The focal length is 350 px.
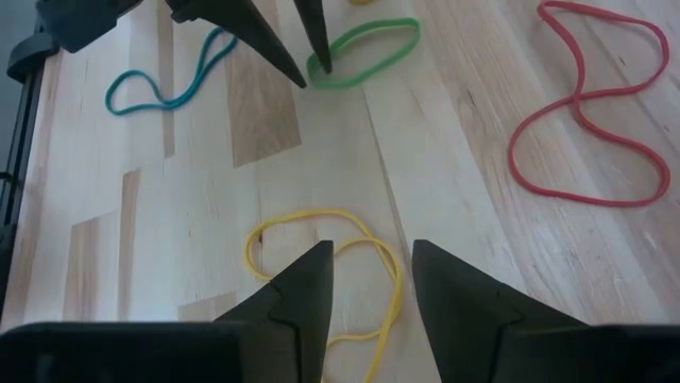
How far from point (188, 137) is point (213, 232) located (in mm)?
73

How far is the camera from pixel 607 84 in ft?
0.539

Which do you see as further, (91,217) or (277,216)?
(91,217)

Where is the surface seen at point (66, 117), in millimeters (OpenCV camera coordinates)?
(-227, -63, 281)

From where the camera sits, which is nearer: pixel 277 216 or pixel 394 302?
pixel 394 302

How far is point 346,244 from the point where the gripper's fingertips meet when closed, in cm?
6.8

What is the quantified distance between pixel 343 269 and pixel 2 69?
1.324 feet

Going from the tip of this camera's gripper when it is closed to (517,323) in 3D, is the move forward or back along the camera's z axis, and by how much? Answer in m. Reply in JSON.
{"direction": "back", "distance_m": 0.051}

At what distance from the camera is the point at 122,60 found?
283 millimetres

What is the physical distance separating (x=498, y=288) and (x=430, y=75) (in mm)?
150

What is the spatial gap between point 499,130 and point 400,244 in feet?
0.249

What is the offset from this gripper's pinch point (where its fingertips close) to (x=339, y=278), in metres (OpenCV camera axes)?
(-0.012, 0.023, 0.062)

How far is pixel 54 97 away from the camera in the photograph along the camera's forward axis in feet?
0.968

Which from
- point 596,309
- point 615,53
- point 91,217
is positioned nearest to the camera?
point 596,309

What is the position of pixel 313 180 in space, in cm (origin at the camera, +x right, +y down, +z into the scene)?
(-1.6, -0.8, 19.4)

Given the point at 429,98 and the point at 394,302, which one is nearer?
the point at 394,302

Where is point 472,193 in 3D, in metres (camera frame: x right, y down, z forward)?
(0.063, 0.000, 0.166)

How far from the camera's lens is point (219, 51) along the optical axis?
0.252m

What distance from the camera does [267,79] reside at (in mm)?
229

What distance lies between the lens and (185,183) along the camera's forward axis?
0.724 ft

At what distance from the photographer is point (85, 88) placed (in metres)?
0.286

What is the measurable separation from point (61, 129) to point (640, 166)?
15.13 inches

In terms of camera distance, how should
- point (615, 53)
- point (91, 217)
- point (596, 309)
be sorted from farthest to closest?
point (91, 217)
point (615, 53)
point (596, 309)

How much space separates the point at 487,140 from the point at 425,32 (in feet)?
0.263

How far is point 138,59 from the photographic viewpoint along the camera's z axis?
0.910ft

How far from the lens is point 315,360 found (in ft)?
0.248

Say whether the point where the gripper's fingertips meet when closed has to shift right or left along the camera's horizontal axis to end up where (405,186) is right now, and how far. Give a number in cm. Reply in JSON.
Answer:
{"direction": "right", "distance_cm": 2.2}
